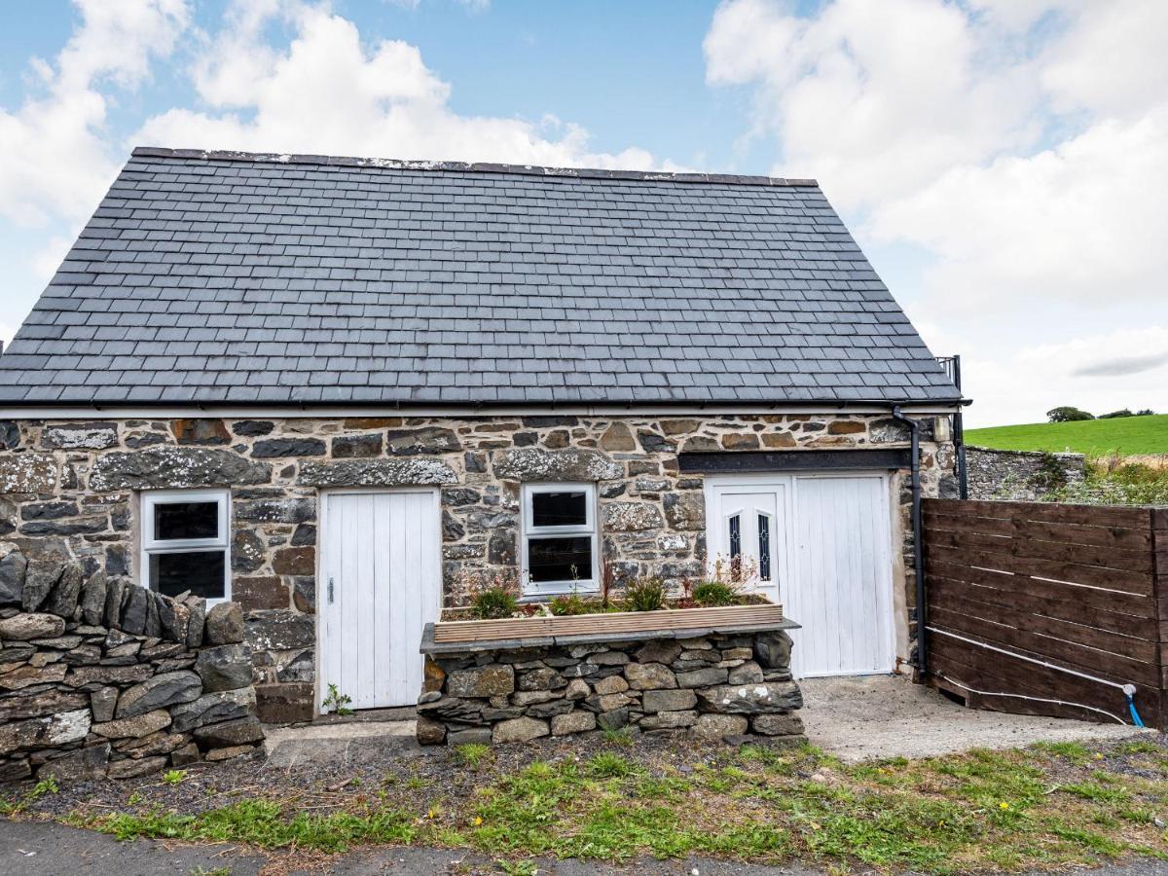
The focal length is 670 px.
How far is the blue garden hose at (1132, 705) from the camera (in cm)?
533.6
